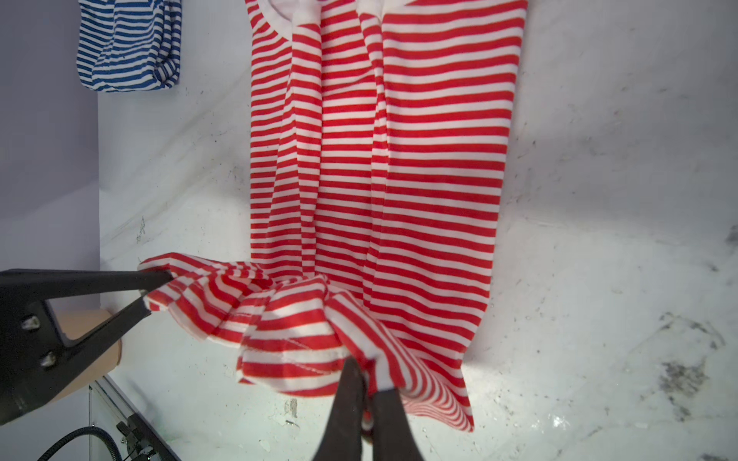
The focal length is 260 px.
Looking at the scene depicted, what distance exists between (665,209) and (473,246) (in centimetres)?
8.9

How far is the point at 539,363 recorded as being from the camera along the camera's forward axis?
0.156 m

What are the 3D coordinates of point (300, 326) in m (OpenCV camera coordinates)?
(-0.027, 0.040, 0.110)

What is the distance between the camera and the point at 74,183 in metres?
0.471

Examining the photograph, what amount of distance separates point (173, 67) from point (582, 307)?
458mm

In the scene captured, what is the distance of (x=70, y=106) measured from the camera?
0.452 metres

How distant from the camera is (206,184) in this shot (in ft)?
1.021

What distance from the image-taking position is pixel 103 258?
0.485 metres

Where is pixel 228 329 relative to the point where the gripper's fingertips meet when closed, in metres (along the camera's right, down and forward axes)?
(-0.076, 0.003, 0.049)

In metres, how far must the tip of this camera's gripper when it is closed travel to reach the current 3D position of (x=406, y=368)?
0.015

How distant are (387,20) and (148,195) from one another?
0.405 m

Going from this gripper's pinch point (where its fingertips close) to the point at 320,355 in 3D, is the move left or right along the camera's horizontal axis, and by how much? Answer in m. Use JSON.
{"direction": "left", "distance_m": 0.019}

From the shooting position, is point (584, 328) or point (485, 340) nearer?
point (584, 328)

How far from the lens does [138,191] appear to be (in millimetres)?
402

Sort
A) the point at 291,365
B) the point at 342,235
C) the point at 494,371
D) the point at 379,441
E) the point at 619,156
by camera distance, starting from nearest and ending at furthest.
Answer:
the point at 379,441, the point at 291,365, the point at 619,156, the point at 494,371, the point at 342,235

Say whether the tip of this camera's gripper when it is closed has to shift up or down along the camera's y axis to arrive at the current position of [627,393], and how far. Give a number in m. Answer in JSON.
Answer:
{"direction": "down", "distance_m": 0.033}

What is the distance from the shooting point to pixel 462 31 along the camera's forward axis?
0.528 ft

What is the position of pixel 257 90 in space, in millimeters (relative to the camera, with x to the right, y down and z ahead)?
(-103, -122, 250)

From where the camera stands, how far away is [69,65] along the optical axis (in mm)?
443

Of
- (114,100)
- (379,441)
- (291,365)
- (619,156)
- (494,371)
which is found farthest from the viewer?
(114,100)

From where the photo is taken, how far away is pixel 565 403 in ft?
0.494

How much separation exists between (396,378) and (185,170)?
36.1 centimetres

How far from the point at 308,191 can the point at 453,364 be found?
160mm

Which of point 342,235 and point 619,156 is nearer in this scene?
point 619,156

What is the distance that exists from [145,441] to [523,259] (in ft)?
1.935

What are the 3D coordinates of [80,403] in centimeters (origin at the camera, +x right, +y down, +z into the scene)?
(-61.6, 36.0, 56.0)

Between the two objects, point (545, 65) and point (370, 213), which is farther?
point (370, 213)
